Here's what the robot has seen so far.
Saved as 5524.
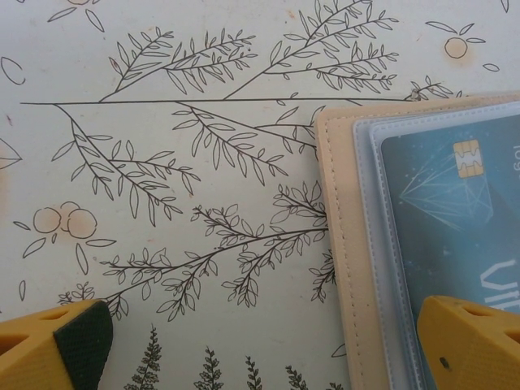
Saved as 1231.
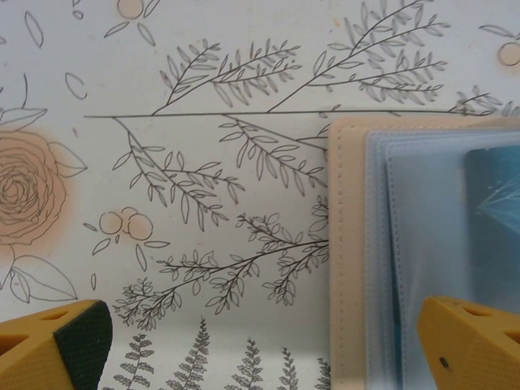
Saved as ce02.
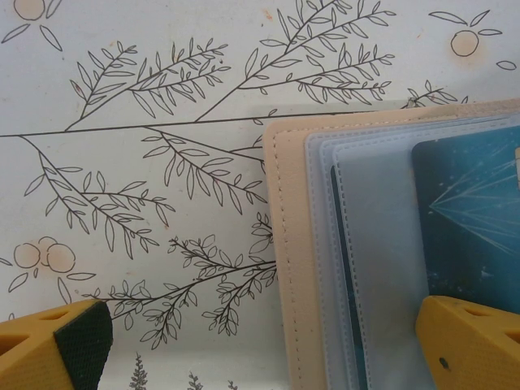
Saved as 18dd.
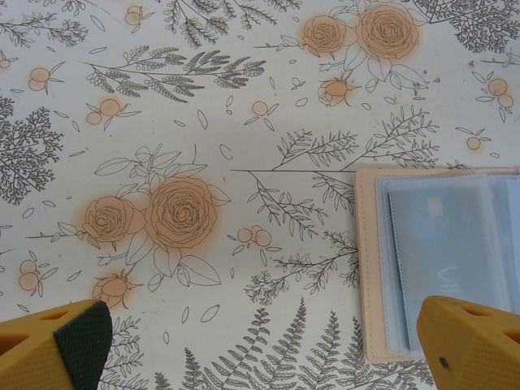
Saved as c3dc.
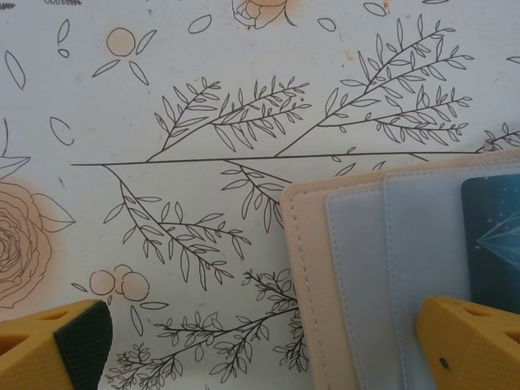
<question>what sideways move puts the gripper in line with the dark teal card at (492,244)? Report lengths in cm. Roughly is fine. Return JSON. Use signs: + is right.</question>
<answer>{"right_cm": 7}</answer>
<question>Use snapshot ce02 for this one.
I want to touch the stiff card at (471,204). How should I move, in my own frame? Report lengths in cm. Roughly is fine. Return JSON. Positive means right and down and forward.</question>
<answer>{"right_cm": 6, "down_cm": -3, "forward_cm": 2}</answer>
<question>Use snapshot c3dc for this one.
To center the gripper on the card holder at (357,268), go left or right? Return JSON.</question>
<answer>{"value": "right"}</answer>
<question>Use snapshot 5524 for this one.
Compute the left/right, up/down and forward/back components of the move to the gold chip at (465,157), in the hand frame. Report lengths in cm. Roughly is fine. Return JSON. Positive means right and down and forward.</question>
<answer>{"right_cm": 6, "down_cm": -4, "forward_cm": 2}</answer>
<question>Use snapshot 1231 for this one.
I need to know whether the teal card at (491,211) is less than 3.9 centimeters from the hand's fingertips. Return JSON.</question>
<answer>{"value": false}</answer>
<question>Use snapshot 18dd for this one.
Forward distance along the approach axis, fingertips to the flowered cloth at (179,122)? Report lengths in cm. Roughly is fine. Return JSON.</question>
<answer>{"value_cm": 12}</answer>
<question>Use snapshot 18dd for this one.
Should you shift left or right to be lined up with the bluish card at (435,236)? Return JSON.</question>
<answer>{"value": "right"}</answer>
